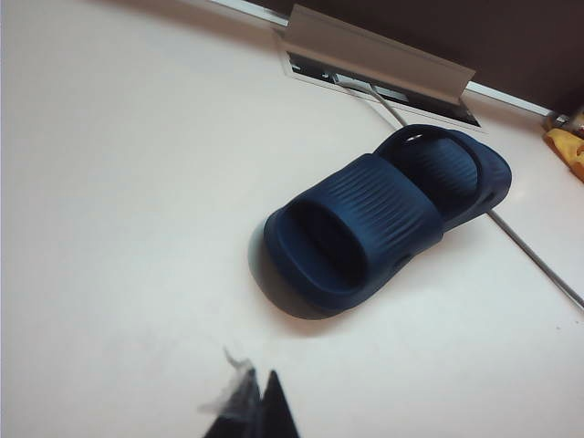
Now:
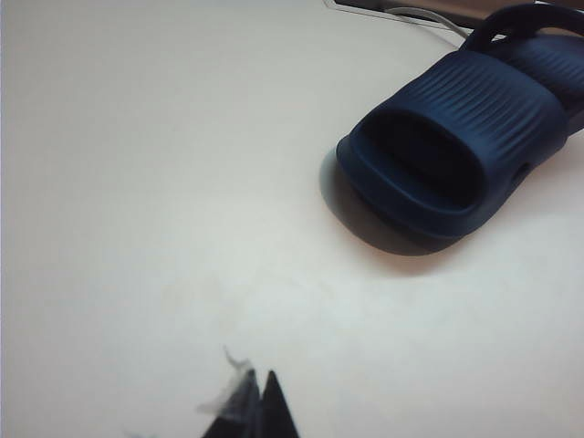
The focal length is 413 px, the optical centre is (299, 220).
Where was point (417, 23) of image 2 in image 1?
[361, 97]
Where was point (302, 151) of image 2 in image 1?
[238, 220]
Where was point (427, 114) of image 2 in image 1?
[335, 211]
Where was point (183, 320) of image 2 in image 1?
[120, 366]
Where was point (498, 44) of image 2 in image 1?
[409, 146]
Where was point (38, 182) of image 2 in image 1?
[14, 238]
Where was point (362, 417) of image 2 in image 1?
out of view
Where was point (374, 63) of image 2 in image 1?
[315, 137]
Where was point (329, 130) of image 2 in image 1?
[265, 202]
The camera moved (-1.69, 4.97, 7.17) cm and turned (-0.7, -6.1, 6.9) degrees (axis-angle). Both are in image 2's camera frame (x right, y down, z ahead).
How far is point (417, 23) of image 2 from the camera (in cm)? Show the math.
Match in image 1: (361, 97)
Lens distortion: small
Without the rotation = (361, 97) rotated by (0.7, 6.1, -6.9) degrees = (391, 80)
Shift in y = 80 - 23 = 57 px
Pixels from centre = 80 - 220 = -140 px
Depth = (focal length * move down - pixels from centre * move ahead) / shift = (413 * 4.97 - (-140) * 7.17) / 57 = (2052.61 - (-1003.8)) / 57 = 3056.41 / 57 = 53.6 cm
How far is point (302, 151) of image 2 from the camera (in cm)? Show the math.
Match in image 1: (238, 220)
Lens distortion: small
Without the rotation = (238, 220) rotated by (0.7, 6.1, -6.9) degrees = (282, 220)
Shift in y = 220 - 151 = 69 px
Pixels from centre = 220 - 220 = 0 px
Depth = (focal length * move down - pixels from centre * move ahead) / shift = (413 * 4.97 - 0 * 7.17) / 69 = (2052.61 - 0) / 69 = 2052.61 / 69 = 29.7 cm
